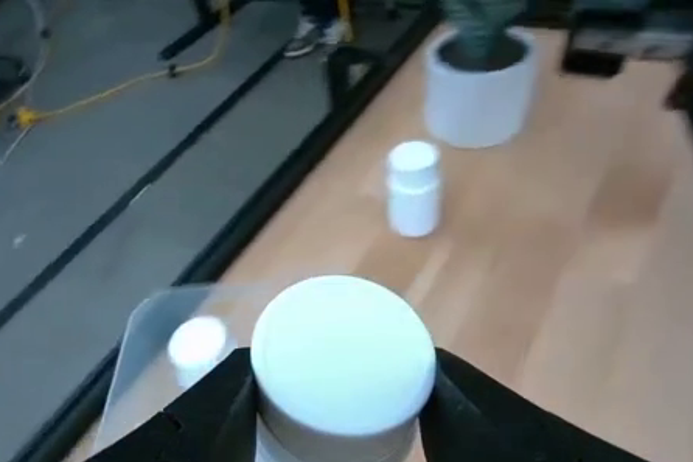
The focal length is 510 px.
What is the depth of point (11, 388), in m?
1.401
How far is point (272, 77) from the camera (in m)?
2.223
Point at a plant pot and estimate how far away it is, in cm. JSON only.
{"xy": [477, 108], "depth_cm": 43.6}
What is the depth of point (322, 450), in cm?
9.0
